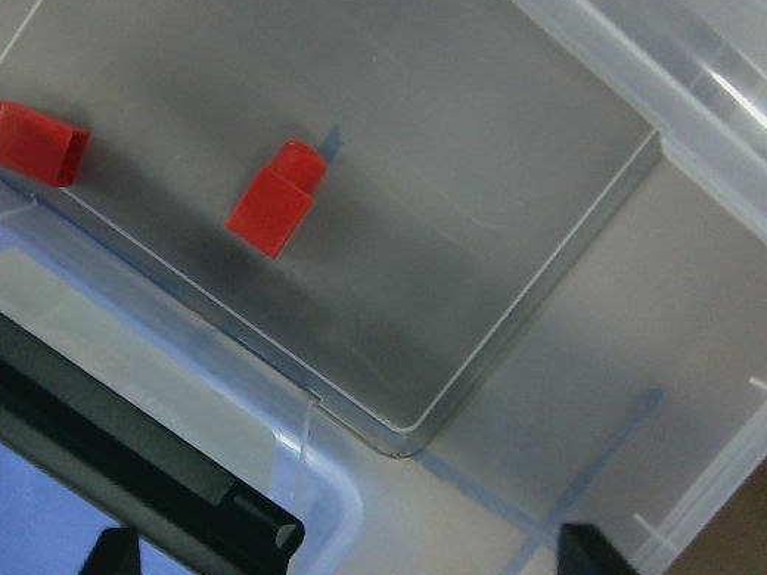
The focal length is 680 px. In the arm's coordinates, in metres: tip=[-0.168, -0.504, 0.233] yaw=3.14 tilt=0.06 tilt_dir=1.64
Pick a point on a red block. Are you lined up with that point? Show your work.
Red block: pixel (267, 215)
Where the gripper would land: (318, 323)
Offset right in the image ≈ -0.027 m
Offset up in the image ≈ 0.064 m
Image right, in the arm's axes = (cos(yaw), sin(yaw)) = (cos(3.14), sin(3.14)) = (-1.000, 0.002)
Image up, in the arm's axes = (-sin(yaw), cos(yaw)) = (-0.002, -1.000)
Move = offset right × image right + offset up × image up = -0.027 × (-1.000, 0.002) + 0.064 × (-0.002, -1.000) = (0.027, -0.064) m
New position = tip + move = (-0.168, -0.504) + (0.027, -0.064) = (-0.141, -0.568) m
Length of the move = √(0.027² + (-0.064)²) = 0.069 m
Lined up (within 0.02 m)? 0.069 ≥ 0.02, so no
